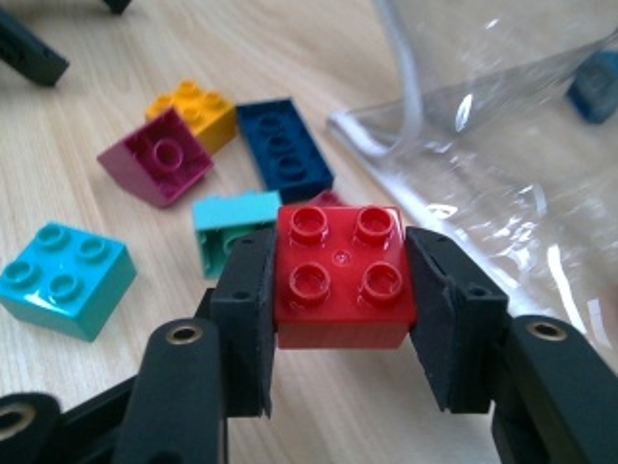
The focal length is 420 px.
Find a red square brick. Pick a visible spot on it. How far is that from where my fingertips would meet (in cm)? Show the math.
Where the fingertips would meet: at (339, 256), depth: about 11.2 cm
Red square brick: at (342, 277), depth: about 9.7 cm
Forward = object depth - fingertip depth = 9.7 - 11.2 = -1.5 cm
Right of the fingertips: about 0.0 cm
Down from the fingertips: about 0.4 cm
Straight-line distance = sqrt(forward^2 + right^2 + down^2) = sqrt((-1.5)^2 + 0.0^2 + 0.4^2) = 1.6 cm
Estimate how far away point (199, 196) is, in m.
0.194
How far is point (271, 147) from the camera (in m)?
0.201
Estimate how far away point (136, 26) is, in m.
0.288
